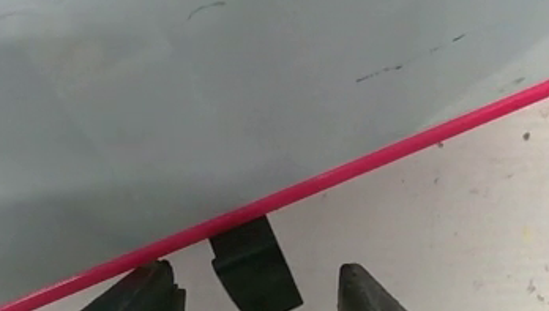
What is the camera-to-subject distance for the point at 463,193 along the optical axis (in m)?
0.18

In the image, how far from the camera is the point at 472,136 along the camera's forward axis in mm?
176

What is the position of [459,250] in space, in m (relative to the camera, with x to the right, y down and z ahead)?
(0.051, 0.026, 0.185)

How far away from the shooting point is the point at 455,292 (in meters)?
0.19

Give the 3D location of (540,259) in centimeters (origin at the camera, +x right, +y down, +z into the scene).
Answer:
(7.5, 2.9, 19.0)

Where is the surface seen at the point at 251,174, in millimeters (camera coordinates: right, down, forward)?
(-5, 5, 158)

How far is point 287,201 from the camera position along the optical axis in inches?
6.60

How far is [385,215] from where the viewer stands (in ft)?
0.59

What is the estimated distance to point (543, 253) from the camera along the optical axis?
0.19m

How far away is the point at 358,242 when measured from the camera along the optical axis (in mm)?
180

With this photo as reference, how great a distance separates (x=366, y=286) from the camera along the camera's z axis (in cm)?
12.2

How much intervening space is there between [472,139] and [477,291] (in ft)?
0.15

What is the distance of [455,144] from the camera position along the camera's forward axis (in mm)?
176
